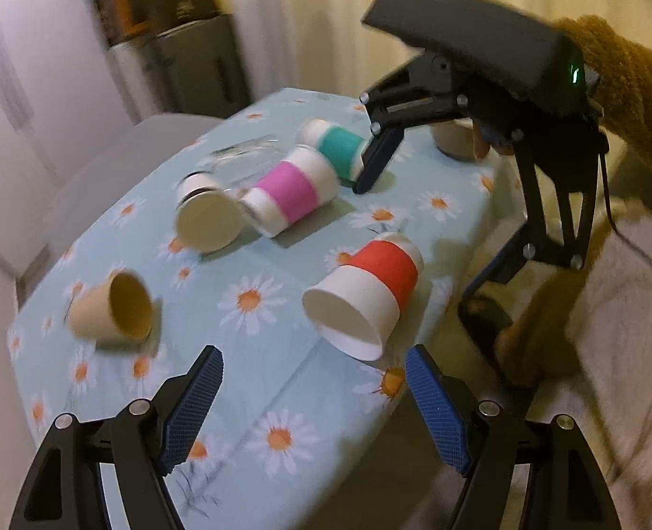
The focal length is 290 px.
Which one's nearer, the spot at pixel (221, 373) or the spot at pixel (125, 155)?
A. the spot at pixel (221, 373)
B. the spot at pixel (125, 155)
A

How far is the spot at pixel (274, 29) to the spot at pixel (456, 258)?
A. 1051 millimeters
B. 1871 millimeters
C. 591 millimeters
A

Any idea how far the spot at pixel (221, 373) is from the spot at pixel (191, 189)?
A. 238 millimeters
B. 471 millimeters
A

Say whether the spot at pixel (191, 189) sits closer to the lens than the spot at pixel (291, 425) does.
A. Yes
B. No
B

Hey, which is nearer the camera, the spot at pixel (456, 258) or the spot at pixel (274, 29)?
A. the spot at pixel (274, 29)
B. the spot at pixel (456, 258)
B

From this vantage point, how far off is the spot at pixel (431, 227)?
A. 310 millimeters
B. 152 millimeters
A

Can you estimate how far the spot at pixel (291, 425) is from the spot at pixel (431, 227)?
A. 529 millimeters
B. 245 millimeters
B

